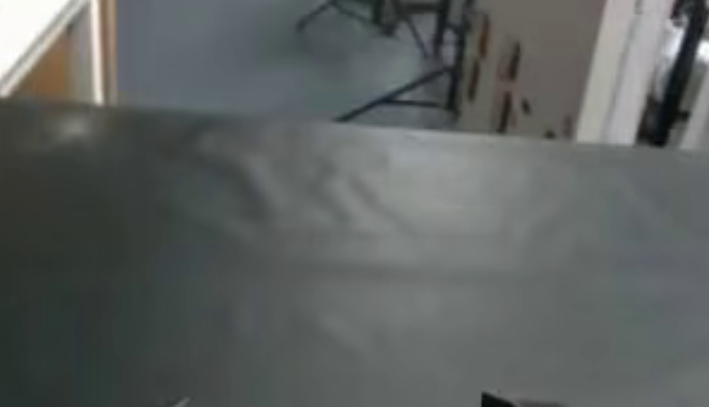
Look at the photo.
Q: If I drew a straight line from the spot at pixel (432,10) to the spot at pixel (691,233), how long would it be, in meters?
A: roughly 3.362 m
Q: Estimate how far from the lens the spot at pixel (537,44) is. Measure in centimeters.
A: I'd estimate 156.9 cm.
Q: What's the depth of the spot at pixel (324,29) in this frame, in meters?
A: Its depth is about 3.439 m.
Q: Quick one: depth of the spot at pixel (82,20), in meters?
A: Somewhere near 1.075 m.
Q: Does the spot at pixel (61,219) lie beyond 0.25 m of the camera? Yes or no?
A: Yes.
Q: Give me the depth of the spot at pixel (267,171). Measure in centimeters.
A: Maybe 52.6 cm.
